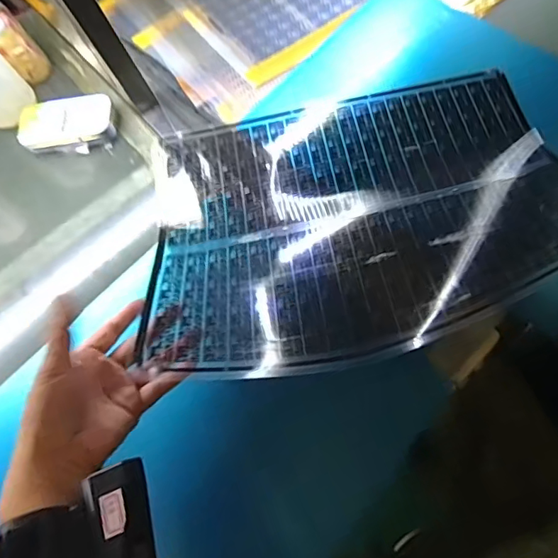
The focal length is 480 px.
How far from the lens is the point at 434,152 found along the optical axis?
53.8 cm

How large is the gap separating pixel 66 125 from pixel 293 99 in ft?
0.913

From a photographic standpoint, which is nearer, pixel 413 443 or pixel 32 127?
pixel 413 443

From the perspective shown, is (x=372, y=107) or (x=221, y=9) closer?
(x=372, y=107)

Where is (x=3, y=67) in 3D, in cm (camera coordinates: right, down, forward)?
(-31.9, -25.7, 62.0)

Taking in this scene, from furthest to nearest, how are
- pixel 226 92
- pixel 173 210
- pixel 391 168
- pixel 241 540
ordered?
pixel 173 210
pixel 226 92
pixel 391 168
pixel 241 540

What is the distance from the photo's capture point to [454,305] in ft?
1.359

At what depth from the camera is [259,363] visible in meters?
0.426

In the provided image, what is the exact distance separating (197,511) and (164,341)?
0.164 m

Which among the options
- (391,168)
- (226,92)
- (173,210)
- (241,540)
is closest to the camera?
(241,540)

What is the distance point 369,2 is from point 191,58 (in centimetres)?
26.1

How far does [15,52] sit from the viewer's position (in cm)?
64.4

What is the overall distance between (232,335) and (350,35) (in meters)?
0.443

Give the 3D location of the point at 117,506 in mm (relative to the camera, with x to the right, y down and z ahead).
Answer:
(-96, 140, 344)

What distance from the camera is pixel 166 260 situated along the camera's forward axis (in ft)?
1.731

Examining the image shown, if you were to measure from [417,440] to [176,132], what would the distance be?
464 millimetres

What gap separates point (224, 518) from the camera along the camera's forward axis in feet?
1.602

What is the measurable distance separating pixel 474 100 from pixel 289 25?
0.279 metres

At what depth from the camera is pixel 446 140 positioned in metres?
0.541

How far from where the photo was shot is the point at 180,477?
0.483 meters

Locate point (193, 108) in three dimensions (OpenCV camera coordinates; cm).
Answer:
(-10.4, -22.5, 63.2)

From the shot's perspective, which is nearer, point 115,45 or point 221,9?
point 115,45

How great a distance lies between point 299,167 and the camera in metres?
0.566
